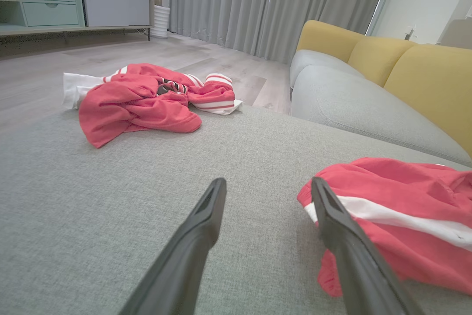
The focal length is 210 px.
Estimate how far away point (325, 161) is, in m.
0.300
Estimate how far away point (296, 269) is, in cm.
16.9
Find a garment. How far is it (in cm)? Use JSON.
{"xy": [136, 99], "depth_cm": 25.9}
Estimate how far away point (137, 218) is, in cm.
17.2
